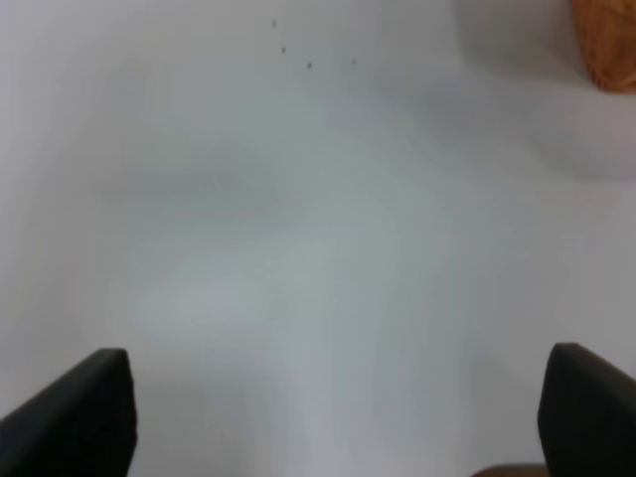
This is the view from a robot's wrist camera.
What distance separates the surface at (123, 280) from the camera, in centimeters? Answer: 37.7 centimeters
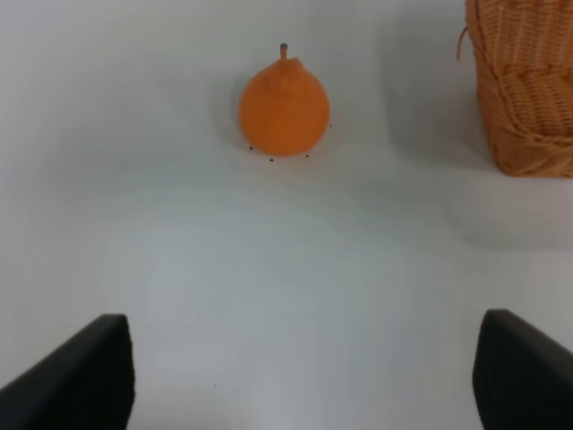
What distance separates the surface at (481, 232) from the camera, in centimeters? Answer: 46.6 centimeters
